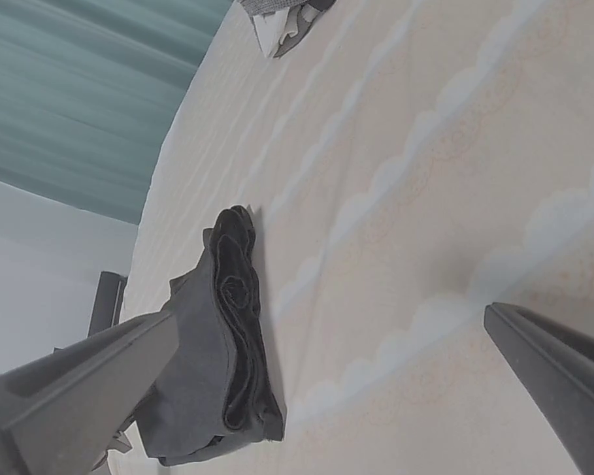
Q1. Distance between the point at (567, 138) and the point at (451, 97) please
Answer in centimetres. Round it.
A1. 6 centimeters

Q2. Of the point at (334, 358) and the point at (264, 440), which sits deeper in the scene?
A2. the point at (264, 440)

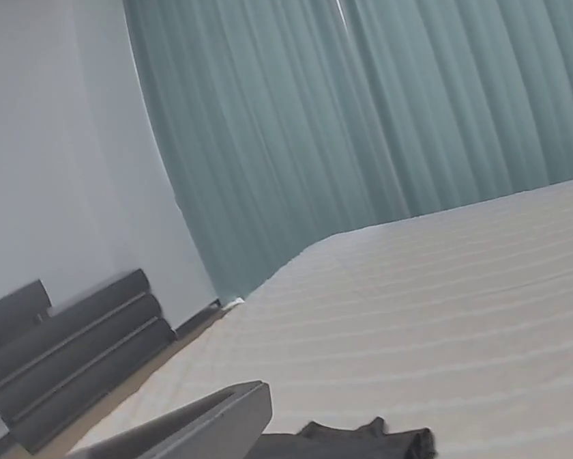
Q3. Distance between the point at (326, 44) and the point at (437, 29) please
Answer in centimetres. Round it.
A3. 60 centimeters

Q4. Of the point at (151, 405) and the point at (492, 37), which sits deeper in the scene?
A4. the point at (492, 37)

